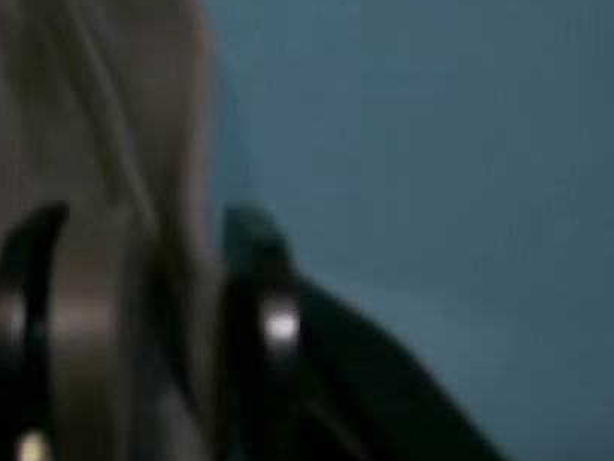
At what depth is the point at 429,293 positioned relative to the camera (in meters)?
0.150

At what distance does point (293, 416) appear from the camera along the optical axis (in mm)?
86

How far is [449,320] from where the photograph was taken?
0.150 meters

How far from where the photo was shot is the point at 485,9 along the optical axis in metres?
0.144

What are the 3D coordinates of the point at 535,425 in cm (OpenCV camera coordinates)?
(3.9, 3.4, 15.1)

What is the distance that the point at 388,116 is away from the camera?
0.147m

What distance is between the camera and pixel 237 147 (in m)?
0.149

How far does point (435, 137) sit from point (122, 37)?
0.180 ft

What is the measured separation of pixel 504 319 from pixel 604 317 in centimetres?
1.6

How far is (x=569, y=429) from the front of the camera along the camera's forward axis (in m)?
0.151

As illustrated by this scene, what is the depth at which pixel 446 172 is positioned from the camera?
14.7 cm

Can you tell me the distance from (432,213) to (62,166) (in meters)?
0.063

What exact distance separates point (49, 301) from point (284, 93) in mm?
73

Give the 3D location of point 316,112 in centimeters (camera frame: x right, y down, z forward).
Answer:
(0.1, -2.0, 14.7)

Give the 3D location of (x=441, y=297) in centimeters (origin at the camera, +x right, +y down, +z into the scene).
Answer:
(2.3, 1.2, 15.0)

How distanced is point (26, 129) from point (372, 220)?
0.061 metres

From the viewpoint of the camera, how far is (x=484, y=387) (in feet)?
0.495
